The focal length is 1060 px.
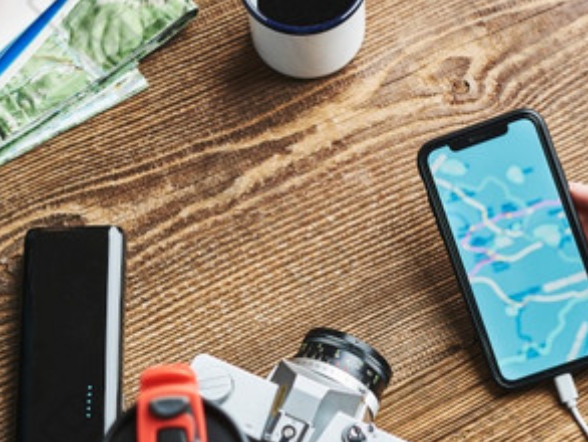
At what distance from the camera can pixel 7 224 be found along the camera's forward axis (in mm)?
848

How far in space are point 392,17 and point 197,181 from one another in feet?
0.71

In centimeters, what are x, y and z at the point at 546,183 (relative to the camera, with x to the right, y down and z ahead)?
(20, -3, 82)

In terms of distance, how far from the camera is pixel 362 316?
825mm

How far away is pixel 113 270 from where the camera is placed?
0.82 meters

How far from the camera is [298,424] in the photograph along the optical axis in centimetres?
72

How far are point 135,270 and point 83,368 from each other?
0.09m

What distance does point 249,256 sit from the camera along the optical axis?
837mm

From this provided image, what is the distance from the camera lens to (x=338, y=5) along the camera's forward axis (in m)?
0.83

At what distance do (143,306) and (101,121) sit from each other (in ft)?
0.53

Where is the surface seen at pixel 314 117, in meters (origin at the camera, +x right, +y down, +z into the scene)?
(0.02, -0.09, 0.87)

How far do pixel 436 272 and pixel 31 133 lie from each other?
13.7 inches

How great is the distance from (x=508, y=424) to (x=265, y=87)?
33cm

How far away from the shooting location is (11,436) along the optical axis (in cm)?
80

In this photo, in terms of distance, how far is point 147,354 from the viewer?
814 mm

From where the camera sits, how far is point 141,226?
848 mm

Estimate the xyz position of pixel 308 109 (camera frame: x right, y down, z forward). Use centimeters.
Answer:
(1, -9, 88)

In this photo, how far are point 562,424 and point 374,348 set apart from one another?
15 centimetres
